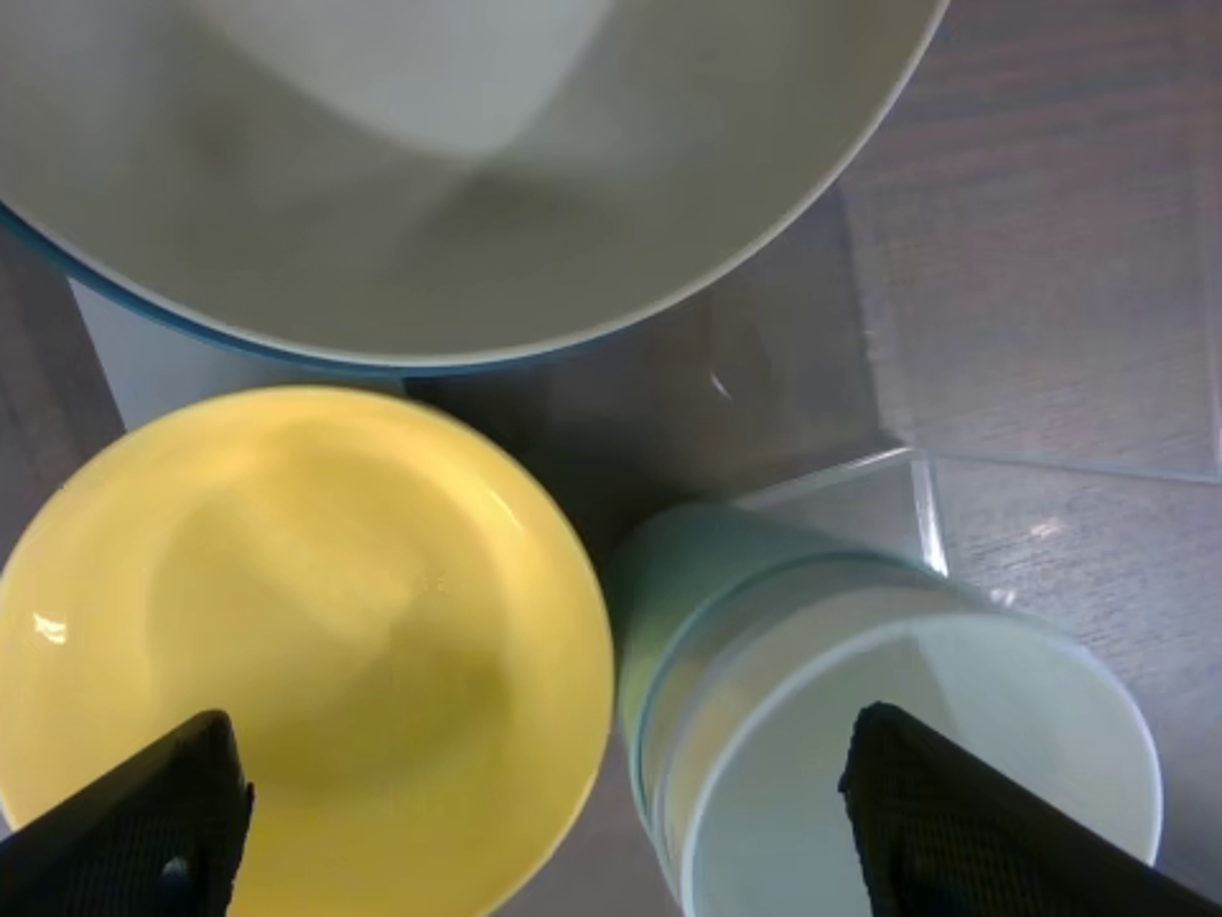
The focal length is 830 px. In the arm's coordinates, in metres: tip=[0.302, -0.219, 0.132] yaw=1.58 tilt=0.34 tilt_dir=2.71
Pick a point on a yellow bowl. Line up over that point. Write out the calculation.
Yellow bowl: pixel (301, 564)
Spot straight below the gripper: (491, 560)
Offset right in the image ≈ -0.042 m
Offset up in the image ≈ -0.005 m
Image right, in the arm's axes = (cos(yaw), sin(yaw)) = (cos(1.58), sin(1.58)) = (-0.009, 1.000)
Image up, in the arm's axes = (-sin(yaw), cos(yaw)) = (-1.000, -0.009)
Move = offset right × image right + offset up × image up = -0.042 × (-0.009, 1.000) + (-0.005) × (-1.000, -0.009) = (0.005, -0.042) m
Goal = tip + move = (0.302, -0.219) + (0.005, -0.042) = (0.307, -0.261) m
Length of the move = √(0.005² + (-0.042)²) = 0.042 m
Lined up before moving (within 0.02 m)? 0.042 ≥ 0.02, so no
